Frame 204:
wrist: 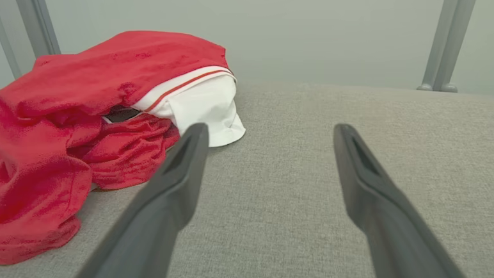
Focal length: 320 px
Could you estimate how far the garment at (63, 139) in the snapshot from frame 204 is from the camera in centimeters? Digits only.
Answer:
24.7
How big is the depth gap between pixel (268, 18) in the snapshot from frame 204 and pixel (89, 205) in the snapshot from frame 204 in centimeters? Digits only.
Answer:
42.5
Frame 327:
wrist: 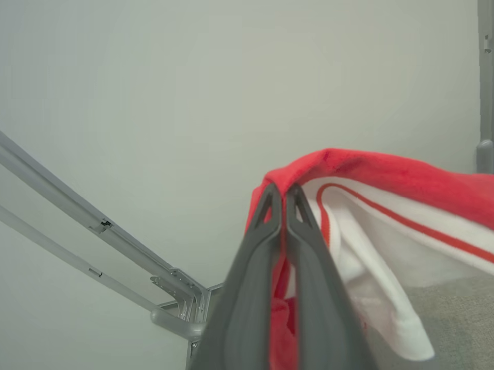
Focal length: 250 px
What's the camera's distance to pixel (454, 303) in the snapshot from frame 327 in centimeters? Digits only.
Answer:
27.1
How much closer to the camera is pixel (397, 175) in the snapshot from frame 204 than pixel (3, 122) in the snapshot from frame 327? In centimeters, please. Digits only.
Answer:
14.4
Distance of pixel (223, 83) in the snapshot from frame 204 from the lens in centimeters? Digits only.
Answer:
33.2
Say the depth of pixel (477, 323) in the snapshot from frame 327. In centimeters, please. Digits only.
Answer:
24.5
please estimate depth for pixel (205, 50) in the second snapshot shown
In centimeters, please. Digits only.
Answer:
37.1
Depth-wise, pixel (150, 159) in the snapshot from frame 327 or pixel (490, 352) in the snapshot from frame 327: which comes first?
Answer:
pixel (490, 352) in the snapshot from frame 327
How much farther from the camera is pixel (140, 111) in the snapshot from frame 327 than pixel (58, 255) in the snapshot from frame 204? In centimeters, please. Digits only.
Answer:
19.8
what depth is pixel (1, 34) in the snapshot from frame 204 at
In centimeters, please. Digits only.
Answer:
68.8
